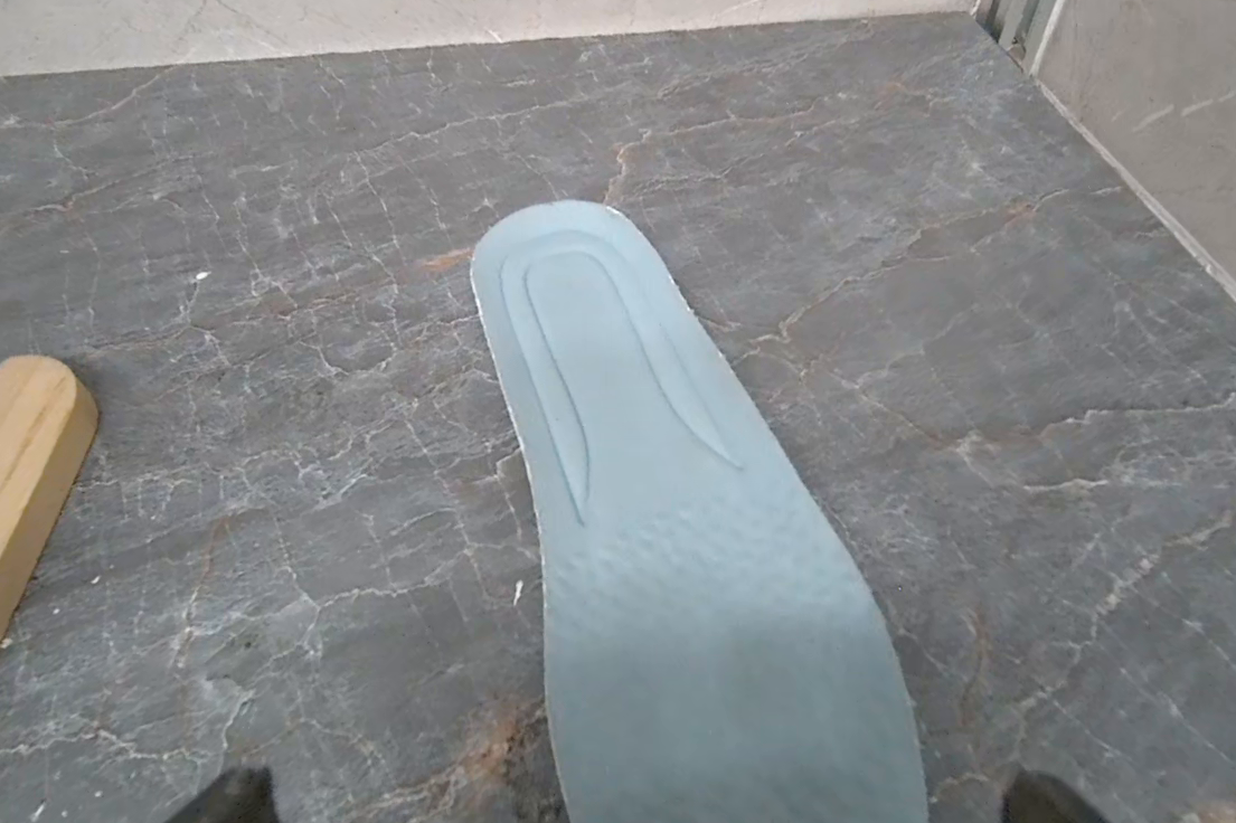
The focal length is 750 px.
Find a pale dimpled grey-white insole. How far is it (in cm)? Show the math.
Position in the image: (729, 709)
Opposite edges: (545, 654), (872, 599)
Apparent span = sqrt((872 - 545)^2 + (654 - 599)^2) = 332 px
True span ≈ 8.4 cm
Distance from the camera = focal length * true span / apparent span = 750 * 8.4 / 332 = 19.0 cm
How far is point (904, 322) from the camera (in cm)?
26.4
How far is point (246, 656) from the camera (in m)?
0.186
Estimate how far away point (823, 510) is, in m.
0.216
